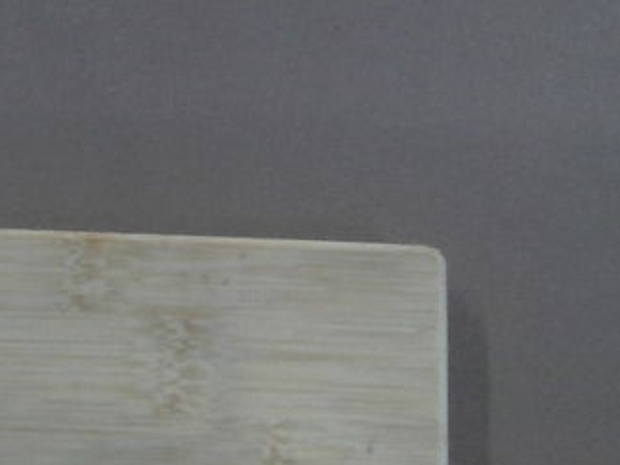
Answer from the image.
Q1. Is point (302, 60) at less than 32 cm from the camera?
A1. yes

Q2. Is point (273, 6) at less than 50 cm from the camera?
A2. yes

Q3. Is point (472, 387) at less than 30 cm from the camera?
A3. yes

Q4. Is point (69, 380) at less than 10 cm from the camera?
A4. no

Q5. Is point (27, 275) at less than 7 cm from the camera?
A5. no

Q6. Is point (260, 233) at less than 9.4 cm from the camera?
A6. no

